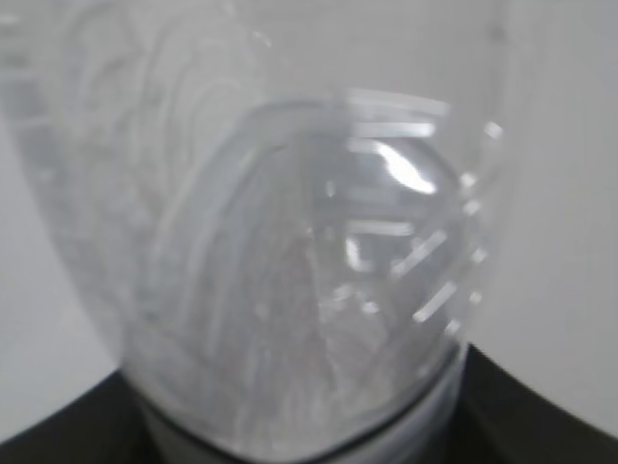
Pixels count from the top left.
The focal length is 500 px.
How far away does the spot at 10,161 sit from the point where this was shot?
333 mm

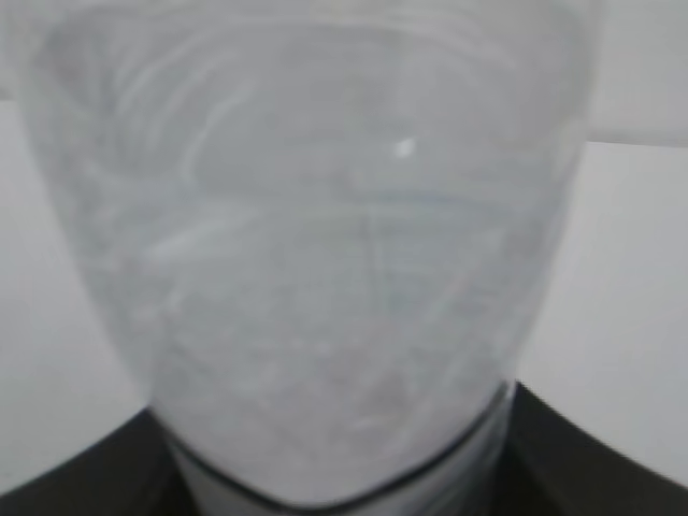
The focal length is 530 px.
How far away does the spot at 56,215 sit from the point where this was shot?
328 mm

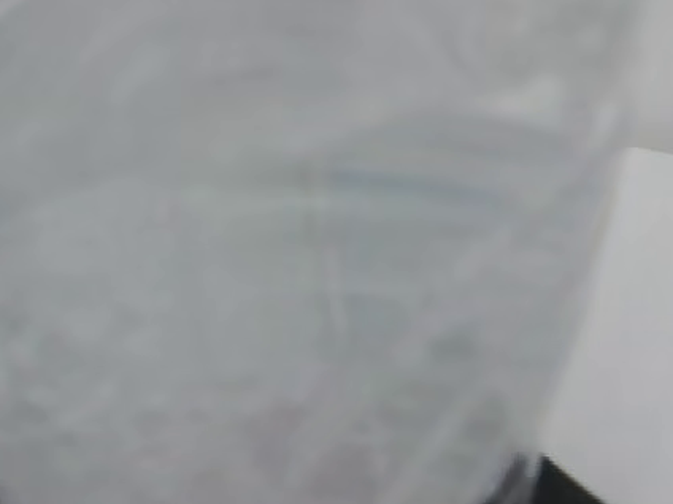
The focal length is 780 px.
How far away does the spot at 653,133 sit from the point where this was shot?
339 mm

